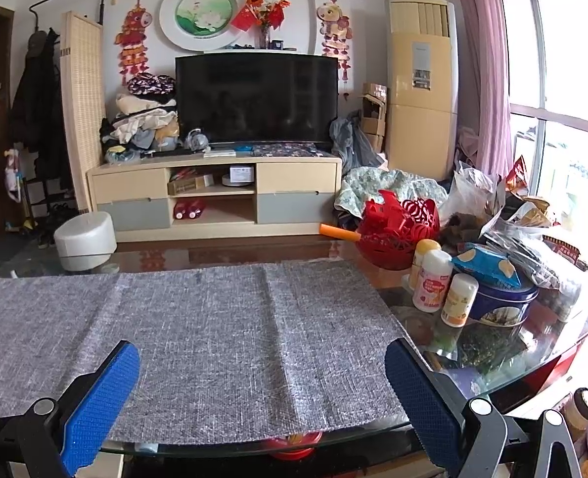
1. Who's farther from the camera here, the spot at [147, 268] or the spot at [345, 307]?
spot at [147, 268]
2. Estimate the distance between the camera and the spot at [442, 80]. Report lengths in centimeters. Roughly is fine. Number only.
159
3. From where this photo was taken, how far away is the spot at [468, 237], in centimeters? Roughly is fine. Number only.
56
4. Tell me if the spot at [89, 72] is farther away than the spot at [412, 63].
nope
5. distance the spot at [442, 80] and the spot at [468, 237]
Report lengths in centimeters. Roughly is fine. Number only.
157
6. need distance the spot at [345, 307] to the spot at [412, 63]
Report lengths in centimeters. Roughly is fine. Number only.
185
